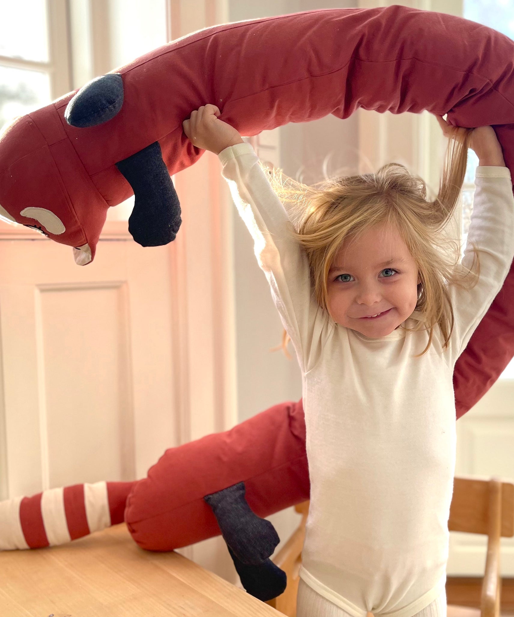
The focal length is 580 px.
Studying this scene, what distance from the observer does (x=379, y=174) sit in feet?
2.79

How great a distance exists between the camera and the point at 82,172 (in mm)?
711

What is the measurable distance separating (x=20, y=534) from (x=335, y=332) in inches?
24.8

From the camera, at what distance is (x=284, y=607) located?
1.17 m

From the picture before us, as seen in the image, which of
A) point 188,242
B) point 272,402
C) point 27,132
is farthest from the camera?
point 272,402

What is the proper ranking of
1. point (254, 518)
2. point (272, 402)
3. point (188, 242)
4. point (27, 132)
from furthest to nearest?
point (272, 402) → point (188, 242) → point (254, 518) → point (27, 132)

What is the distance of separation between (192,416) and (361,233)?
64 cm

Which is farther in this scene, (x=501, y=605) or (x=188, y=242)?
(x=501, y=605)

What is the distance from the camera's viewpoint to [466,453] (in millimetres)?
1751

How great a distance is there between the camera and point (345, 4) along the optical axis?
156 cm

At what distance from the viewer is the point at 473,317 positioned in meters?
0.83

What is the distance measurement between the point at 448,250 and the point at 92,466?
30.8 inches

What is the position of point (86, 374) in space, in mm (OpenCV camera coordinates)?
(-331, 128, 1120)

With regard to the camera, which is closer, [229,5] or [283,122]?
[283,122]

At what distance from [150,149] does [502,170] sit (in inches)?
18.9

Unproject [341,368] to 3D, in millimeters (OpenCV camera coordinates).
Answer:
(117, 83, 805)

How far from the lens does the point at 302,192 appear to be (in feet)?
2.88

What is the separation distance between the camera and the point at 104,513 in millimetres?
1010

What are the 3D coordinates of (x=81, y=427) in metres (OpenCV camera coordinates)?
(-0.34, 0.23, 1.12)

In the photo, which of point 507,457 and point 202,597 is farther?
point 507,457

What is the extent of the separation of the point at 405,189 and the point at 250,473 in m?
0.49

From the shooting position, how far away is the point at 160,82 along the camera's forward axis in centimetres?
71

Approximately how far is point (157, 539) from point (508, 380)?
3.95ft
